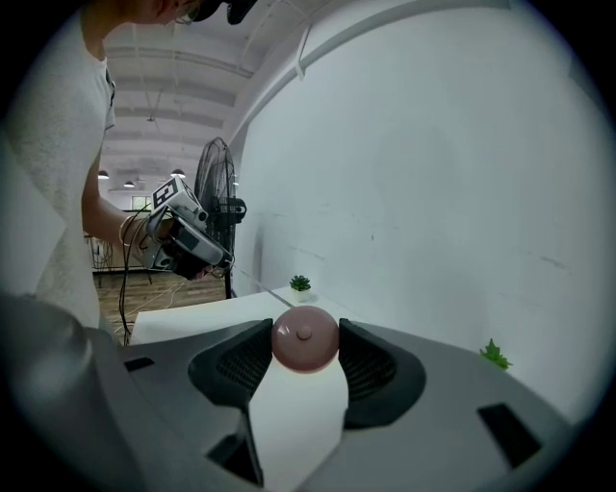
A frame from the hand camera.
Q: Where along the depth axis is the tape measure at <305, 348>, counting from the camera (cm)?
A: It's 9.1 centimeters away.
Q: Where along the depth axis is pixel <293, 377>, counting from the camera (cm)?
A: It's 21.6 centimeters away.
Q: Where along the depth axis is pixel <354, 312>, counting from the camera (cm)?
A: It's 44.1 centimeters away.
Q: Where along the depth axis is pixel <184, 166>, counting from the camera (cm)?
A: It's 316.6 centimeters away.
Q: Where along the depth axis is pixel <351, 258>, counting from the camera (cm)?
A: It's 45.2 centimeters away.
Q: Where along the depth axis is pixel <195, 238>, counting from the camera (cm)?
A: It's 17.6 centimeters away.
